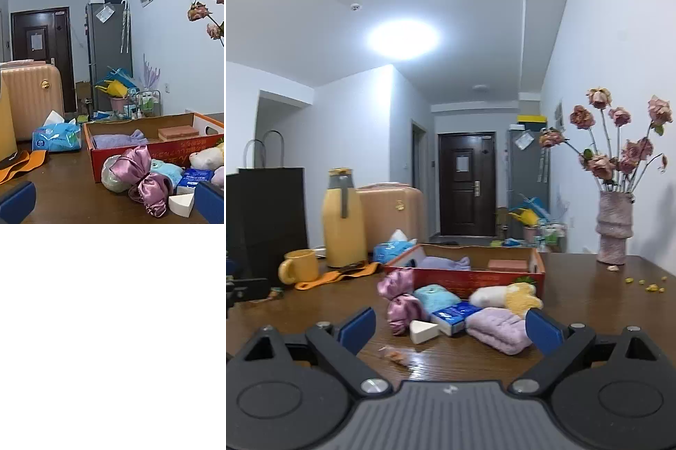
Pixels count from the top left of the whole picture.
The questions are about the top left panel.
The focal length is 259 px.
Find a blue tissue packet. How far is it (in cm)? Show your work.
Position in the image: (57, 137)
Edges: (56, 123), (57, 152)
Size in pixels = sqrt((57 - 56)^2 + (152 - 123)^2) = 29 px
Physical size: about 8.0 cm
Distance = focal length * physical size / size in pixels = 259 * 8.0 / 29 = 71.4 cm
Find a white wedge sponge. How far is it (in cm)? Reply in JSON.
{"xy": [181, 204], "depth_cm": 36.6}
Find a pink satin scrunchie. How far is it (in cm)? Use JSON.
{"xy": [145, 183], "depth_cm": 39.2}
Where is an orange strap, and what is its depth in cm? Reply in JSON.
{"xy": [7, 173], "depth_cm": 53.6}
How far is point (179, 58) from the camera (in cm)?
195.5
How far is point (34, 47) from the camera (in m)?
4.73
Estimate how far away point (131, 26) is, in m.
3.25
